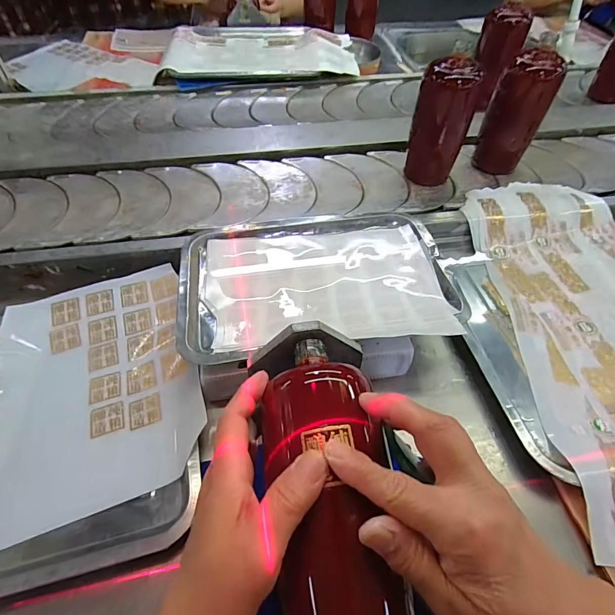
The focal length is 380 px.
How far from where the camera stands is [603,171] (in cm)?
66.4

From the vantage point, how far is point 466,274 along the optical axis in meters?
0.514

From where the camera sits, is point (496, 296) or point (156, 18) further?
point (156, 18)

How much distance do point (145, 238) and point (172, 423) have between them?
274 mm

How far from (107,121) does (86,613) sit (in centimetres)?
78.9

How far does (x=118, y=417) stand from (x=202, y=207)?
12.73 inches

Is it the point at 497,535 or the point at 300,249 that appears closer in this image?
the point at 497,535

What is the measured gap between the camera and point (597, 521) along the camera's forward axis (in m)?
0.305

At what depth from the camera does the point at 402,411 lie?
22.0 centimetres

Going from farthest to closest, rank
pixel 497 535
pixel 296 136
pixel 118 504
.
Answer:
1. pixel 296 136
2. pixel 118 504
3. pixel 497 535

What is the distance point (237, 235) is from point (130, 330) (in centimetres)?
17.2

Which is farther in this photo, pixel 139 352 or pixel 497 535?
pixel 139 352

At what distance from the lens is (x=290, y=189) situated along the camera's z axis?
60.7cm

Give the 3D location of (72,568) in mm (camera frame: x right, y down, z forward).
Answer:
(-177, 196, 284)

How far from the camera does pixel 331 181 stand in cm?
61.9

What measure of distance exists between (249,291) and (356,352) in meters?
0.160

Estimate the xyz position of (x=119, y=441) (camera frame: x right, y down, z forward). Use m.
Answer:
(-0.180, 0.129, 0.362)

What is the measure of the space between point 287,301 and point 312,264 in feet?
0.212

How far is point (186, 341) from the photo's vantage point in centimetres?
37.2

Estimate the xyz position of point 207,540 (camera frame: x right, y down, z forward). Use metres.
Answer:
(-0.051, 0.118, 0.191)

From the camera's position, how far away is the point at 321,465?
8.40 inches

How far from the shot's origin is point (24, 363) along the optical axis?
1.326 feet

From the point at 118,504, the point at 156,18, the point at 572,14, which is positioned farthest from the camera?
the point at 156,18
